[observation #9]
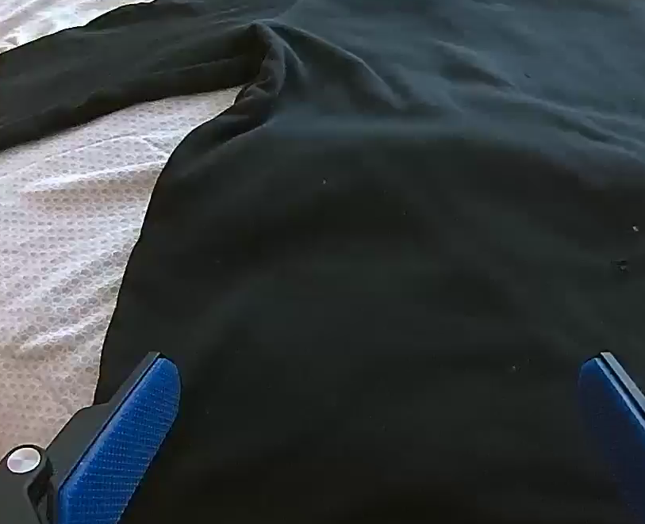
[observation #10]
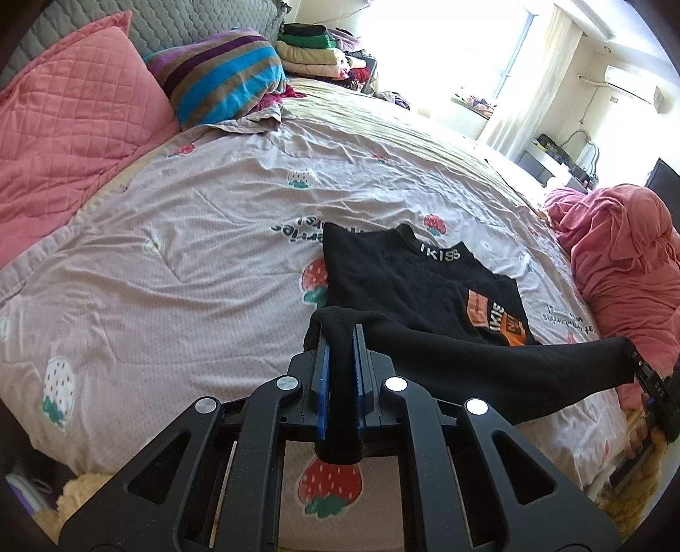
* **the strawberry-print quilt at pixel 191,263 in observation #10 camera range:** 11.5 inches
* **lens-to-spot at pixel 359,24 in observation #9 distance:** 11.0 inches
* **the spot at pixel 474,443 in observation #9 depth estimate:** 5.5 inches
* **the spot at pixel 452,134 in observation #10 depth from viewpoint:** 54.7 inches
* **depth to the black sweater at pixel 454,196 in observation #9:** 7.3 inches
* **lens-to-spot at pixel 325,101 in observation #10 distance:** 40.8 inches
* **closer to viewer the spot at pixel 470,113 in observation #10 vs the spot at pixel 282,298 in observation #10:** the spot at pixel 282,298 in observation #10
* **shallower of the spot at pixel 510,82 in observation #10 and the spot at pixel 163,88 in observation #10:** the spot at pixel 163,88 in observation #10
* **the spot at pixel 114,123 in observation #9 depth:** 9.7 inches
